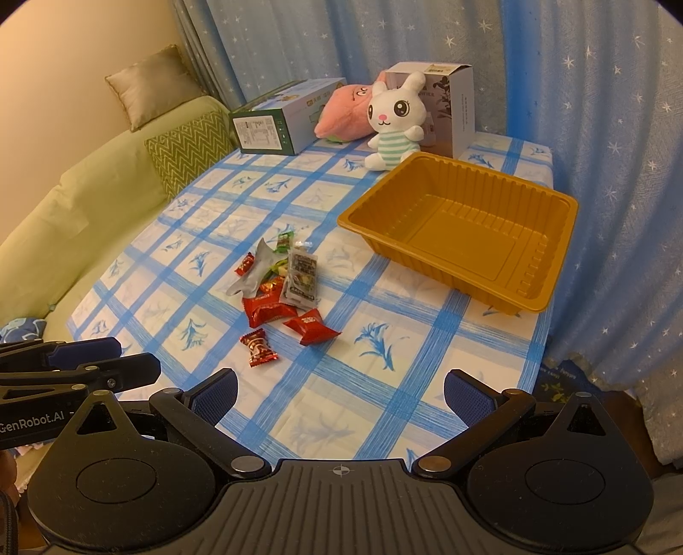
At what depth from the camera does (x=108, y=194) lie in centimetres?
118.7

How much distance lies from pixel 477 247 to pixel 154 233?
668mm

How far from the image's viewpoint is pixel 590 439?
5.3 cm

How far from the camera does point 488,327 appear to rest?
0.341 meters

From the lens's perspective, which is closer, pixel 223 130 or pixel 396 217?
pixel 396 217

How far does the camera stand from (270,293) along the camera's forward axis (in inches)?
16.19

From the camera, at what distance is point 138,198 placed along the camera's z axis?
4.258ft

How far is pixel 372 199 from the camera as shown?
17.01 inches

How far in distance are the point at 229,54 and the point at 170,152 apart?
0.564m

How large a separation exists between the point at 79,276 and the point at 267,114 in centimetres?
138.9

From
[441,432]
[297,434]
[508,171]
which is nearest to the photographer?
[441,432]

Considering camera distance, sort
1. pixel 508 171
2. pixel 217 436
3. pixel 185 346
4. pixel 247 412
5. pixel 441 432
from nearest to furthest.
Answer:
pixel 217 436 → pixel 441 432 → pixel 247 412 → pixel 185 346 → pixel 508 171

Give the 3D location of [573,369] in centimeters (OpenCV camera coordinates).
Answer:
(86.4, 27.2, 93.0)

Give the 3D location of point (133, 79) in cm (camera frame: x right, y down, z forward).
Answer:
(-107.4, -112.6, 111.6)

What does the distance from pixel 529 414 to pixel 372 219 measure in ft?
1.294

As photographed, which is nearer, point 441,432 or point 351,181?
point 441,432

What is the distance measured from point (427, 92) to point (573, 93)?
1.102 ft

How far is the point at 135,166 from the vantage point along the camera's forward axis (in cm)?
121.8

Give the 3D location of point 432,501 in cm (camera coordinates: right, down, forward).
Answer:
(1.6, 3.6, 4.6)

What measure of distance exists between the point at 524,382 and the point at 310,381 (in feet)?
0.772

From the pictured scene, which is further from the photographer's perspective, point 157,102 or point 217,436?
point 157,102

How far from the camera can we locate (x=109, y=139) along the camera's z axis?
1.180 meters

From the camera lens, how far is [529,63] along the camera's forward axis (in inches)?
18.54
